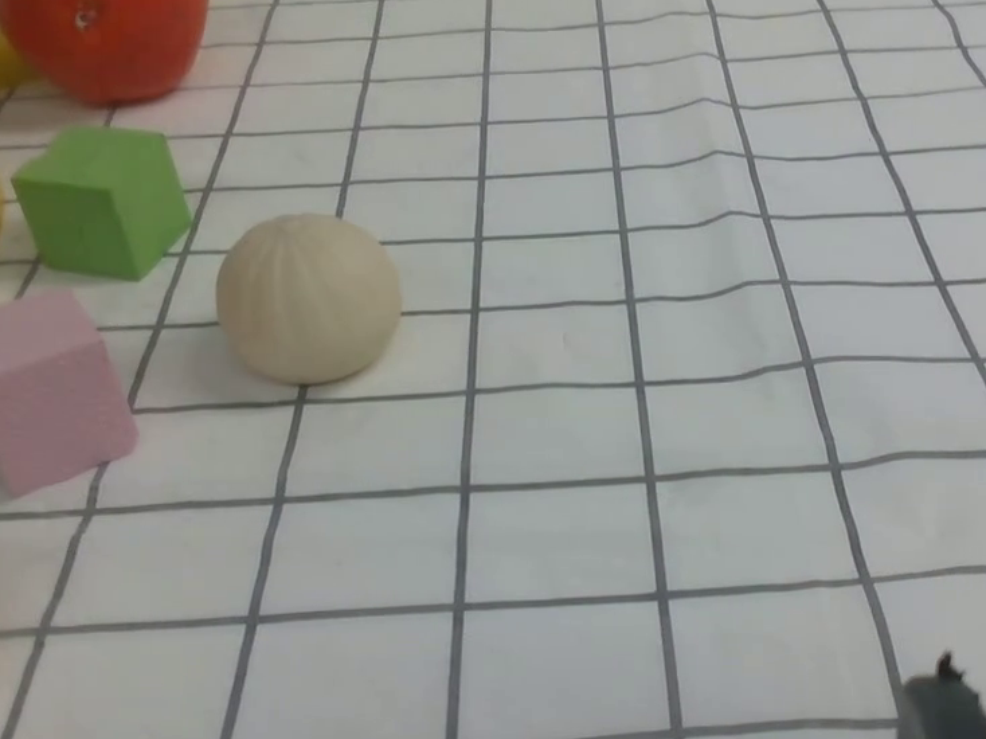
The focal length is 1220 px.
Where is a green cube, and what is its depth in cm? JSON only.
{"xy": [101, 196], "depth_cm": 37.1}
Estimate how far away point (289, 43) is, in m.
0.514
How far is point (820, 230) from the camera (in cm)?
39.6
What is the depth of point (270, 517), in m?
0.311
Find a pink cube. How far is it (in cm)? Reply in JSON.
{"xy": [23, 351], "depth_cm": 30.4}
